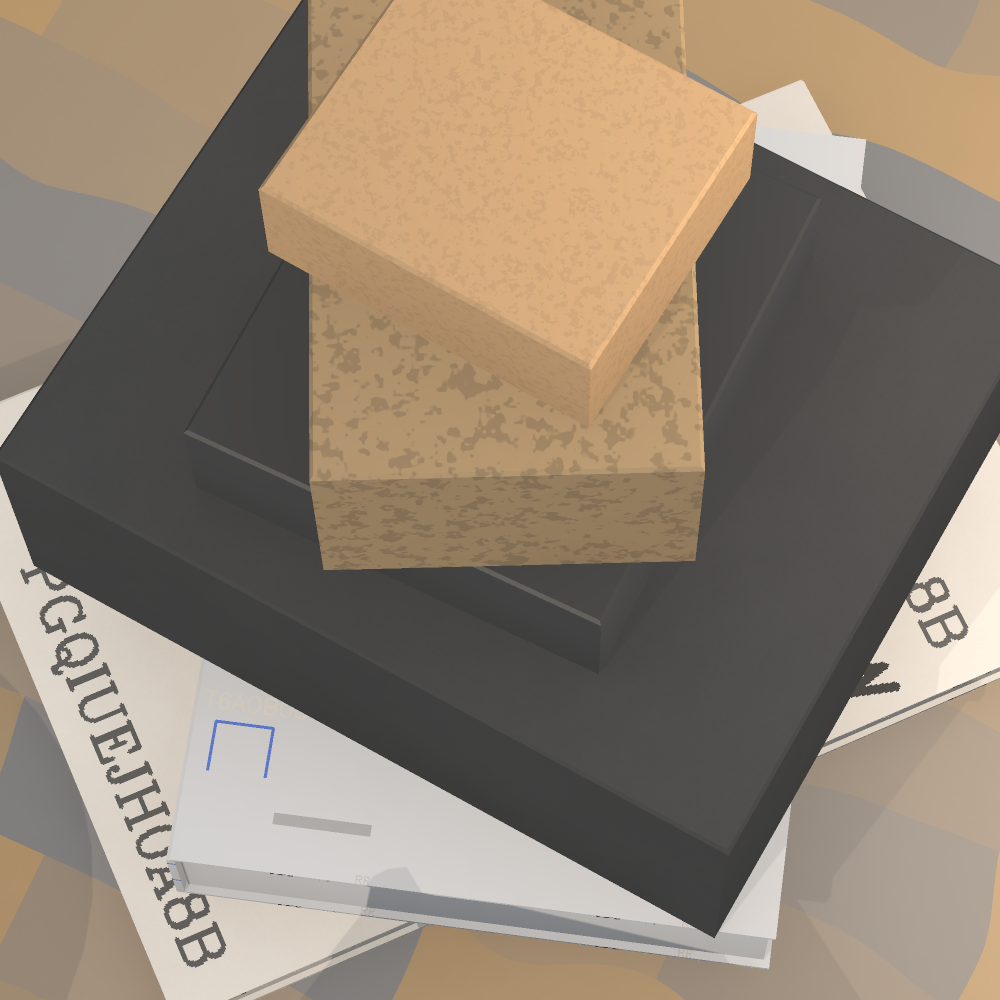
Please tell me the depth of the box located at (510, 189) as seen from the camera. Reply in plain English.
The depth is 701 mm.

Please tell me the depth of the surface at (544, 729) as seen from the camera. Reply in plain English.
The depth is 779 mm.

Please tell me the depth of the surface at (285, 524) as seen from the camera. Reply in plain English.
The depth is 794 mm.

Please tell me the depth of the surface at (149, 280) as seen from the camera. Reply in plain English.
The depth is 820 mm.

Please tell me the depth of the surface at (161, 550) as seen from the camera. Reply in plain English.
The depth is 798 mm.

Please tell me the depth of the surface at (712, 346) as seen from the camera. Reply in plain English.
The depth is 777 mm.

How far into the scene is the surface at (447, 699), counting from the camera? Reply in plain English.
782 mm from the camera.

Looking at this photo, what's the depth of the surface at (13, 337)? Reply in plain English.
Roughly 936 mm.

